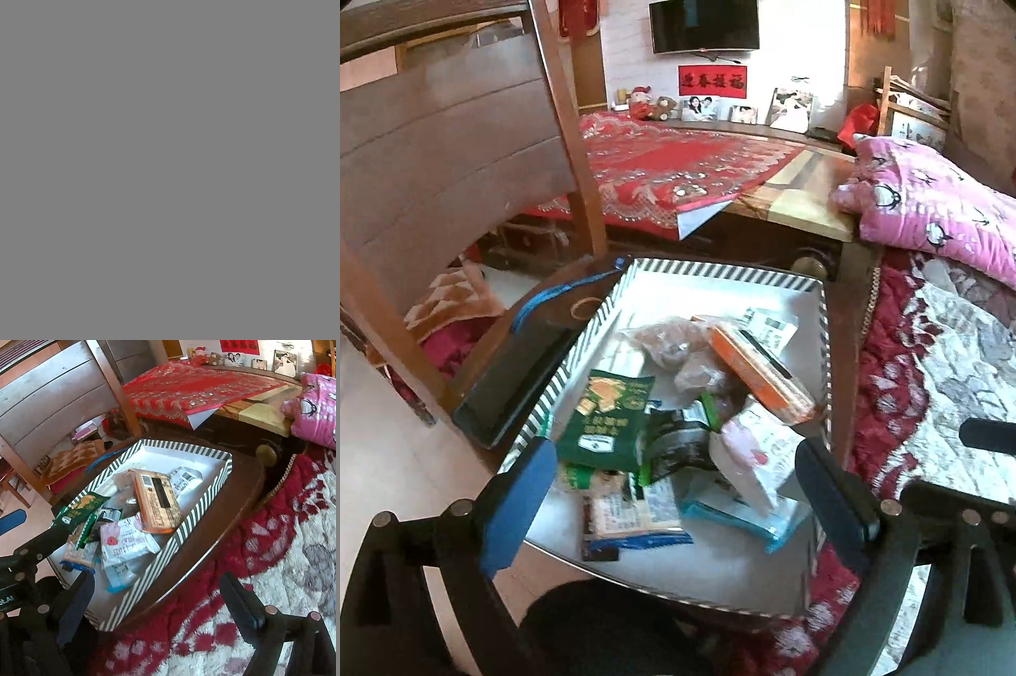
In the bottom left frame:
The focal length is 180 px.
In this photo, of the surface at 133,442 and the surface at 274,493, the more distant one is the surface at 133,442.
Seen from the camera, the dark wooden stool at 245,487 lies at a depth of 282 millimeters.
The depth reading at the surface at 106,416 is 1336 millimeters.
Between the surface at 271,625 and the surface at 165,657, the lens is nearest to the surface at 271,625.
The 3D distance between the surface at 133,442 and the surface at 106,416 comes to 1142 millimeters.
